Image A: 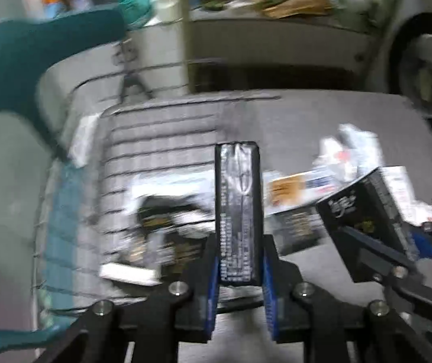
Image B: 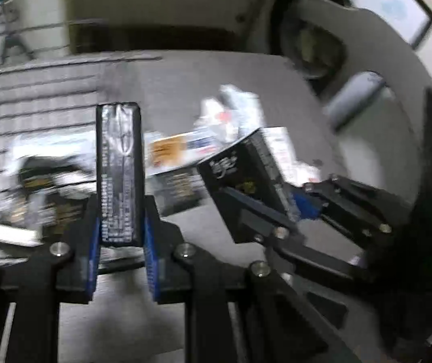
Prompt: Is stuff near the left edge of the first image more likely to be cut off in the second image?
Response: Yes.

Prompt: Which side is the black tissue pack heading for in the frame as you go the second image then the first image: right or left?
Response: Right.

